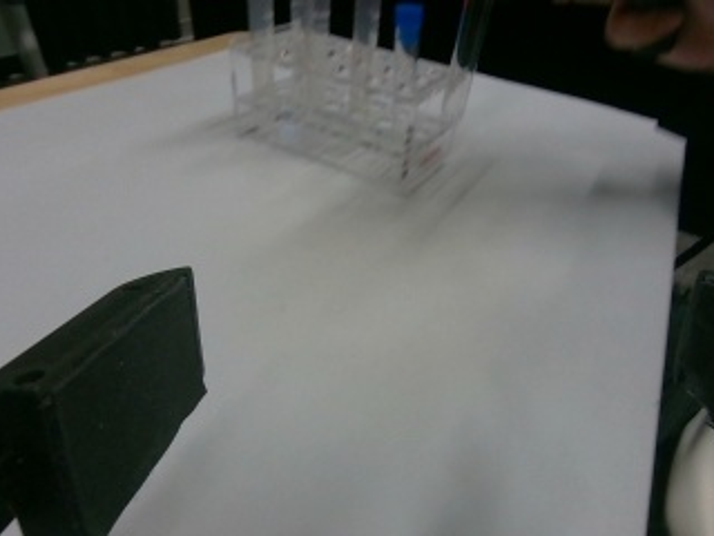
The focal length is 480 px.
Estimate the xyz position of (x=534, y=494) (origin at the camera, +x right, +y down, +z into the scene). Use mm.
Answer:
(67, 86, 177)

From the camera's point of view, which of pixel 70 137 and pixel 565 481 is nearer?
pixel 565 481

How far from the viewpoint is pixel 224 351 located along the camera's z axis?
0.732 feet

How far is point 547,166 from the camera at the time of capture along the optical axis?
0.397m

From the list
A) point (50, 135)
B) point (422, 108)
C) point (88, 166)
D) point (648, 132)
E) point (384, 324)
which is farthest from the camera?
point (648, 132)

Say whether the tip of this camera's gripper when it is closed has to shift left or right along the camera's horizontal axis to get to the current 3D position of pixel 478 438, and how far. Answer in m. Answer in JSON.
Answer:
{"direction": "right", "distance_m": 0.031}

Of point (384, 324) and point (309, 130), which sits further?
point (309, 130)

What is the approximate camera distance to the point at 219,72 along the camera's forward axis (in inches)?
19.99

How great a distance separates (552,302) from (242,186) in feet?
0.703

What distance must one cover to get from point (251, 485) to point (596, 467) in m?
0.135

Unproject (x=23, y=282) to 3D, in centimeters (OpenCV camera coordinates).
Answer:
(-16.5, 0.7, 25.1)

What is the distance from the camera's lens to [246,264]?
0.891 feet

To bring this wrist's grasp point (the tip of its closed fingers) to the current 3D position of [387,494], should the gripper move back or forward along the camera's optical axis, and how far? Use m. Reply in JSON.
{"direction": "forward", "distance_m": 0.064}

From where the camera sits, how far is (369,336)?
0.236 metres

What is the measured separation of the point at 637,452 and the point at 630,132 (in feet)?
1.272

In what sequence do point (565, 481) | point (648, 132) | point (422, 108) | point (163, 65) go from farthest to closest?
point (163, 65) > point (648, 132) > point (422, 108) > point (565, 481)

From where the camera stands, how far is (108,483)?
0.219ft

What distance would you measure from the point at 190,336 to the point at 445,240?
23.5cm

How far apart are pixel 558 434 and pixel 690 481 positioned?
0.055 metres

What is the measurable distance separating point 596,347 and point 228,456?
181 millimetres

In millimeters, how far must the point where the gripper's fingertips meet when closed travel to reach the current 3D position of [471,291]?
162

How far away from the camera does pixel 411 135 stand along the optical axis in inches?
12.27

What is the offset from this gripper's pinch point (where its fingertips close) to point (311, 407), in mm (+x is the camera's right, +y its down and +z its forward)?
(-37, 51, 91)

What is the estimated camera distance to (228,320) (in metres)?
0.239

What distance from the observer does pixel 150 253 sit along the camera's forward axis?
0.274m

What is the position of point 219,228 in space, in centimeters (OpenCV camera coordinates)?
(-8.2, -2.3, 29.6)

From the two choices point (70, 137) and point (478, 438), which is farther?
point (70, 137)
